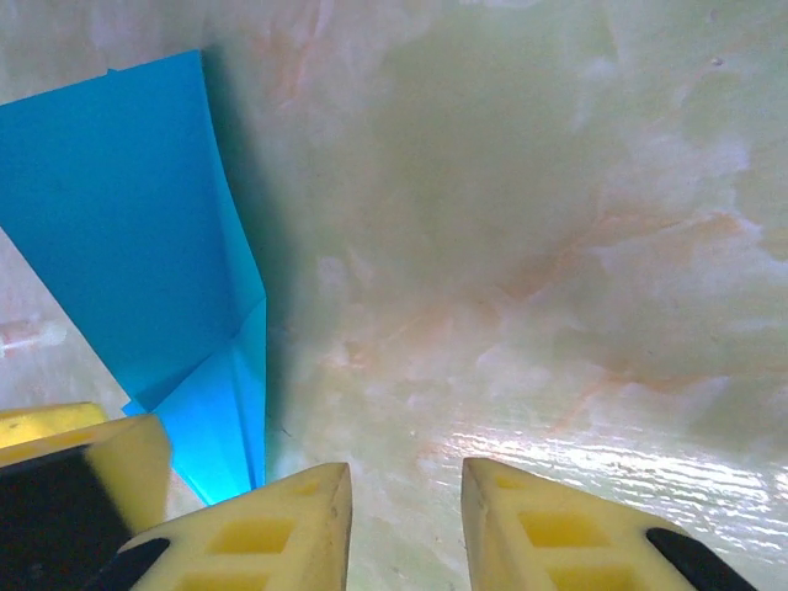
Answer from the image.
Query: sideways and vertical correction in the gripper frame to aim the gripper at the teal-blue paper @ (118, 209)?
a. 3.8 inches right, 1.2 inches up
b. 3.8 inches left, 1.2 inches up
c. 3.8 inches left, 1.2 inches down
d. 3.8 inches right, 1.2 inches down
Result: b.
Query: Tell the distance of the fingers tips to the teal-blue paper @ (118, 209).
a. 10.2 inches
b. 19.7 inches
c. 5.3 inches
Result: c.
